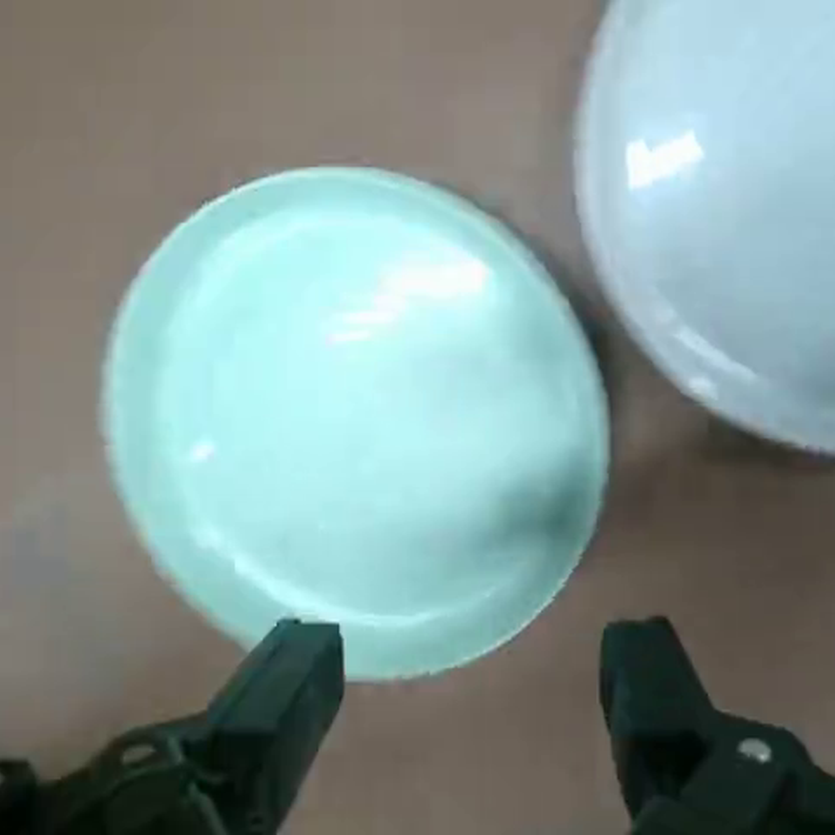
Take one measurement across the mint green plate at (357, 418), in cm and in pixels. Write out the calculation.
Actual size ~ 18.6 cm
Edges: (111, 336), (601, 505)
Size in pixels = sqrt((601 - 111)**2 + (505 - 336)**2) = 518 px
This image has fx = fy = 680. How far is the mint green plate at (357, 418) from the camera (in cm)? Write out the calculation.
Distance = focal length * actual size / size in pixels = 680 * 18.6 / 518 = 24.4 cm
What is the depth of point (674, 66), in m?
0.208
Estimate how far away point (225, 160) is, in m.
0.241
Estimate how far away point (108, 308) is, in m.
0.262
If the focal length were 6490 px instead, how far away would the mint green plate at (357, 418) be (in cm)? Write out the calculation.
Distance = focal length * actual size / size in pixels = 6490 * 18.6 / 518 = 233.0 cm
